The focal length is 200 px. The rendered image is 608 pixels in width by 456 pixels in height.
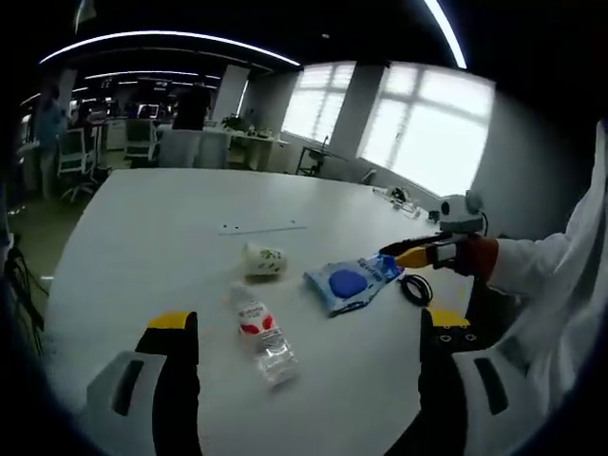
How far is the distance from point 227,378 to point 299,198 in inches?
31.06

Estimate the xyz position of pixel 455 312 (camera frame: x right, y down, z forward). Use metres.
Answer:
(0.446, 0.265, 0.448)

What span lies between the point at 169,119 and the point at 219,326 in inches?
144.55

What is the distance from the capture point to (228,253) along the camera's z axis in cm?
42.9

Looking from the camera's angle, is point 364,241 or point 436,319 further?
point 364,241

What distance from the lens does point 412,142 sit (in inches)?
88.27

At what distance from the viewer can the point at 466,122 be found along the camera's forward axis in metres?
1.60

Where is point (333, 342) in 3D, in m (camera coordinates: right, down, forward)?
(0.042, 0.202, 0.301)

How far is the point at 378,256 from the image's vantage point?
1.999 ft

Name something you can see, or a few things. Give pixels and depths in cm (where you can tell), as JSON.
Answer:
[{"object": "smaller blue packet", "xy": [388, 268], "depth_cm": 54.9}, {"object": "small white cup", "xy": [263, 260], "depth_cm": 36.9}, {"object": "white table", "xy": [142, 228], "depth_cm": 37.7}, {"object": "clear plastic bottle", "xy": [263, 332]}, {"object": "coiled black cable", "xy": [415, 289]}]

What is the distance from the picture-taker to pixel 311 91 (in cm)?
362.0

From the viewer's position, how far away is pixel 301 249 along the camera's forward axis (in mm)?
537

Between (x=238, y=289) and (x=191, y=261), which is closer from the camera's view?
(x=238, y=289)

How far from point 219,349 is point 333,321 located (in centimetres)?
21.2

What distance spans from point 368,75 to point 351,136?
1166 millimetres

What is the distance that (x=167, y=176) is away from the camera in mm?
696

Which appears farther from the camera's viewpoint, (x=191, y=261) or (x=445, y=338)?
(x=191, y=261)

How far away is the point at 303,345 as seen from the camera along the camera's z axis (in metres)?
0.28
